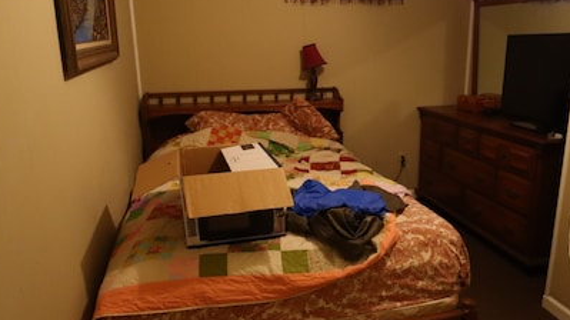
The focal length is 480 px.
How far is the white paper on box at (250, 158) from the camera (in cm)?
209.4
